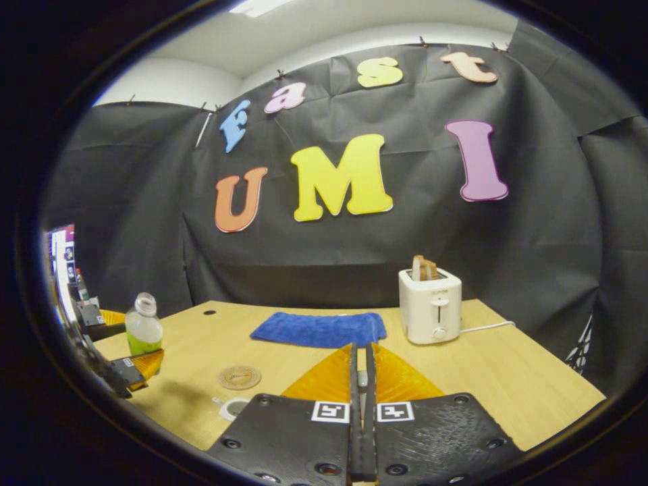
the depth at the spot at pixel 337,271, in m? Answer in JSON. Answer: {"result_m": 0.684}
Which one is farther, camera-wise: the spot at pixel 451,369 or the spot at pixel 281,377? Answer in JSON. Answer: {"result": "spot at pixel 281,377"}
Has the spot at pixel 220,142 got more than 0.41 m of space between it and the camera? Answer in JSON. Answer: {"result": true}
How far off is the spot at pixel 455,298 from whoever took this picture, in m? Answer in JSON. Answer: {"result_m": 0.356}
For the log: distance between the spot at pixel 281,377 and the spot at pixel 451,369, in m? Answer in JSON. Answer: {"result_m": 0.307}
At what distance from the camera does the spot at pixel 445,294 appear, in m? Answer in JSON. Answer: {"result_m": 0.360}
